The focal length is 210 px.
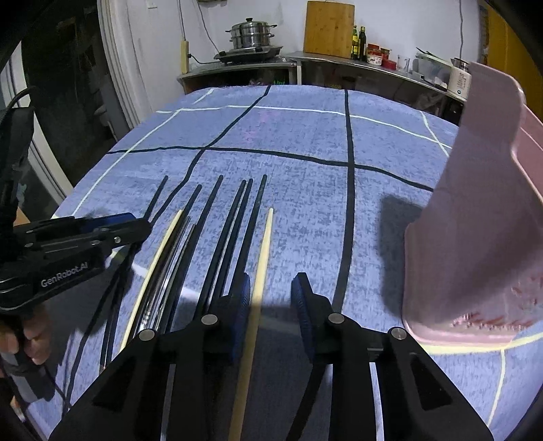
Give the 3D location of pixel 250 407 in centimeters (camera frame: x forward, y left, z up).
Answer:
(8.1, 1.0, -9.7)

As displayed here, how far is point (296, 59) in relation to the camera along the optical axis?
79.4 centimetres

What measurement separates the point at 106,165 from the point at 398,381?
0.397m

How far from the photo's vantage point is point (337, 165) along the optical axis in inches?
7.60

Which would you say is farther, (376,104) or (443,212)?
(376,104)

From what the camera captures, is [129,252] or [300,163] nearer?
[129,252]

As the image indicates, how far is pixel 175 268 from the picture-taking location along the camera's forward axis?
0.138 meters

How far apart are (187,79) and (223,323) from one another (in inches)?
56.87

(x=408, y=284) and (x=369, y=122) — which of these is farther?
(x=369, y=122)

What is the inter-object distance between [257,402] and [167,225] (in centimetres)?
14.9

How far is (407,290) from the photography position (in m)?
0.112

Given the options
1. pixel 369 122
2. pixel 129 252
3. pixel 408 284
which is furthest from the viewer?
pixel 369 122

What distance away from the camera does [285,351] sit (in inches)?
3.98

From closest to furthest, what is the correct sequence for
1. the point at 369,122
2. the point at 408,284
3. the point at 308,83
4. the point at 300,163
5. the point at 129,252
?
the point at 408,284 → the point at 129,252 → the point at 300,163 → the point at 369,122 → the point at 308,83

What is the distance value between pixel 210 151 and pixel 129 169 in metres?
0.121

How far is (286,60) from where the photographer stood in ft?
2.725

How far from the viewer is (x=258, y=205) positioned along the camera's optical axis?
0.169 m

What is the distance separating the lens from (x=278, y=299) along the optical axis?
0.396ft

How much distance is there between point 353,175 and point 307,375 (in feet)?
0.551

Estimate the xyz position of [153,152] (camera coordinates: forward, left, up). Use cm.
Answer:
(24.8, 16.4, 10.6)

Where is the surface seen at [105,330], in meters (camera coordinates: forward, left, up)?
(0.107, 0.124, -0.077)

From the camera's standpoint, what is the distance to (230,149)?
225 millimetres

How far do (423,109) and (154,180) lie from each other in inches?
61.08
